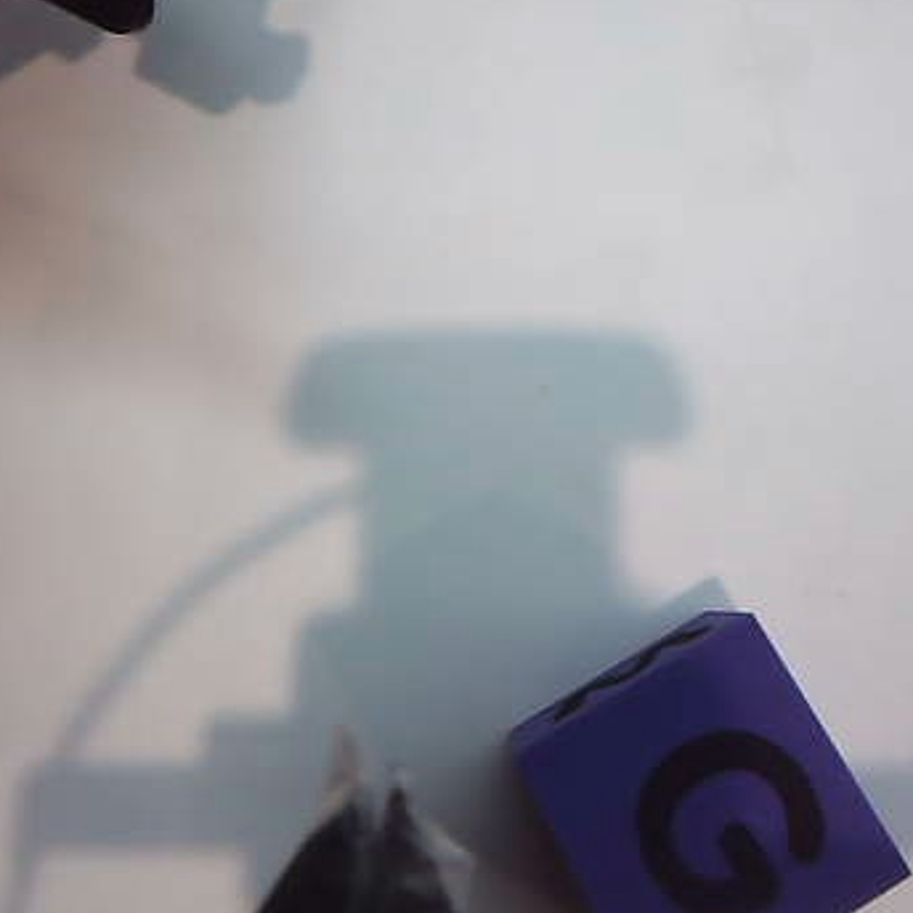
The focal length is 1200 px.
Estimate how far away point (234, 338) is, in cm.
28.1
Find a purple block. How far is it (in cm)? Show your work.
Pixel: (720, 834)
Endpoints: (580, 882), (826, 734)
Apparent span = sqrt((826 - 580)^2 + (882 - 734)^2) = 287 px
True span: about 5.0 cm
Distance = focal length * true span / apparent span = 1200 * 5.0 / 287 = 20.9 cm
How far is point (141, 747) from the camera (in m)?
0.26
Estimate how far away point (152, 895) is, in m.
0.26
